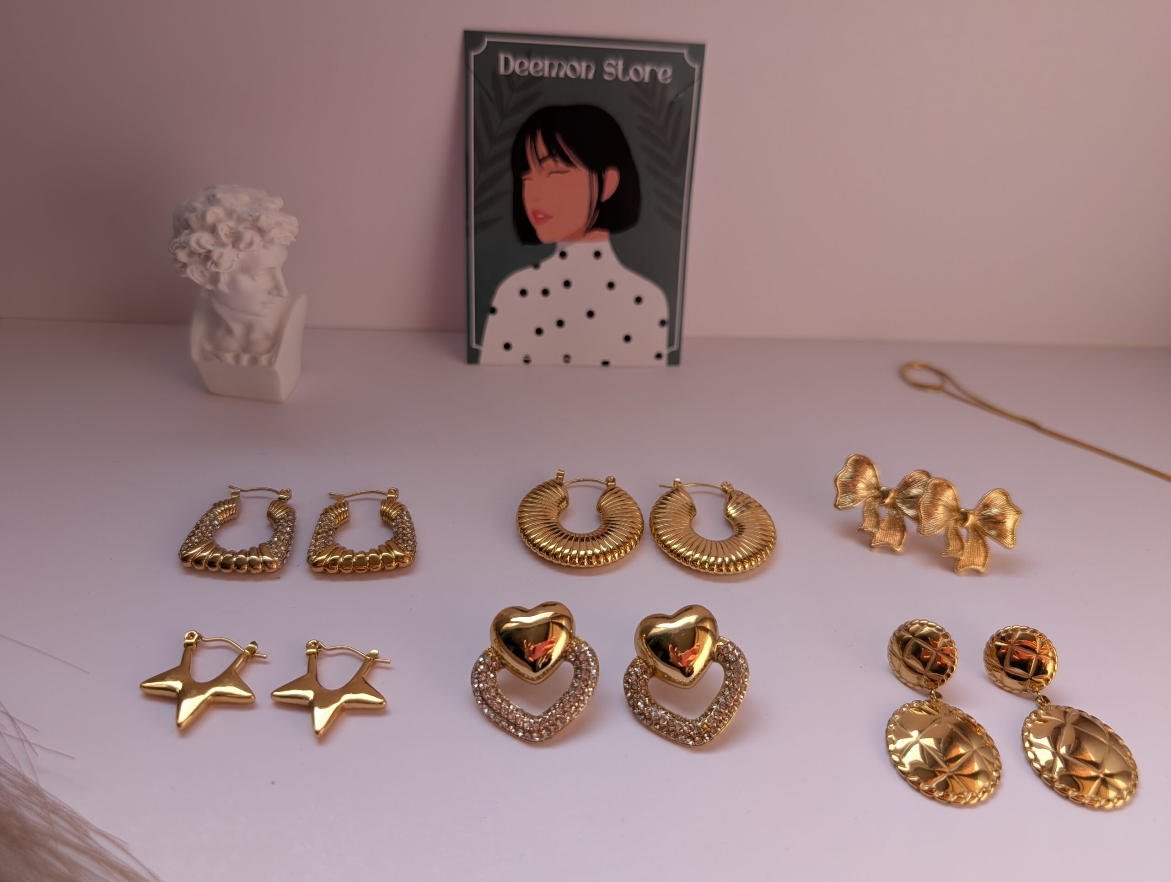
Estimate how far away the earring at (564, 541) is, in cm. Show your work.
Opposite edges: (516, 518), (643, 518)
True size ≈ 3.0 cm
Size in pixels = 643 - 516 = 127 px
Focal length ≈ 810 px
Depth = focal length * true size / size in pixels = 810 * 3.0 / 127 = 19.1 cm
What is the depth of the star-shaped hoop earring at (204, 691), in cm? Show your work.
Opposite edges: (176, 723), (257, 645)
True size ≈ 2.1 cm
Size in pixels = sqrt((257 - 176)^2 + (723 - 645)^2) = 112 px
Depth = focal length * true size / size in pixels = 810 * 2.1 / 112 = 15.2 cm
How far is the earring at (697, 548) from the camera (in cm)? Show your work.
Opposite edges: (649, 526), (775, 526)
True size ≈ 3.4 cm
Size in pixels = 775 - 649 = 126 px
Depth = focal length * true size / size in pixels = 810 * 3.4 / 126 = 21.9 cm
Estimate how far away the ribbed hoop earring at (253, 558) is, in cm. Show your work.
Opposite edges: (184, 541), (292, 540)
True size ≈ 2.5 cm
Size in pixels = sqrt((292 - 184)^2 + (541 - 540)^2) = 108 px
Depth = focal length * true size / size in pixels = 810 * 2.5 / 108 = 18.8 cm
